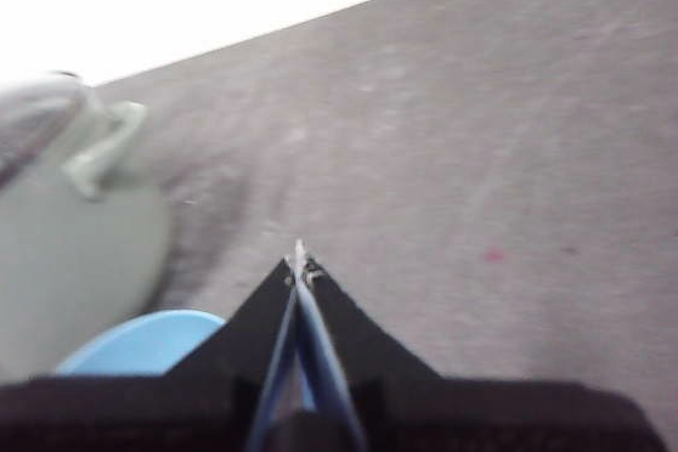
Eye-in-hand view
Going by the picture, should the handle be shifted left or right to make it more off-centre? left
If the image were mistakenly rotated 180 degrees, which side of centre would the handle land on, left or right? right
